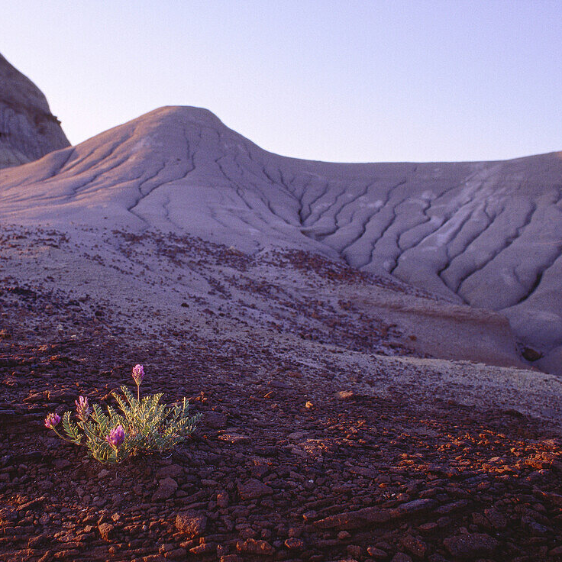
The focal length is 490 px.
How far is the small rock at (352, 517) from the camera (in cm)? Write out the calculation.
Endpoints: (316, 526), (390, 510)
Physical size ≈ 36.0 cm
Size in pixels = √((390 − 316)² + (526 − 510)²) = 76 px
Depth = focal length × physical size / size in pixels = 490 × 36.0 / 76 = 232.1 cm
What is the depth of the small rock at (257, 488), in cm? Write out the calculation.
Endpoints: (238, 494), (271, 488)
Physical size ≈ 17.4 cm
Size in pixels = √((271 − 238)² + (494 − 488)²) = 34 px
Depth = focal length × physical size / size in pixels = 490 × 17.4 / 34 = 250.8 cm
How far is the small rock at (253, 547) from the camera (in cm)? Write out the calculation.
Endpoints: (236, 543), (274, 549)
Physical size ≈ 17.0 cm
Size in pixels = √((274 − 236)² + (549 − 543)²) = 38 px
Depth = focal length × physical size / size in pixels = 490 × 17.0 / 38 = 219.2 cm
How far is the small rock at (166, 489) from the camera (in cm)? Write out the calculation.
Endpoints: (168, 476), (157, 501)
Physical size ≈ 14.0 cm
Size in pixels = √((168 − 157)² + (501 − 476)²) = 27 px
Depth = focal length × physical size / size in pixels = 490 × 14.0 / 27 = 254.1 cm
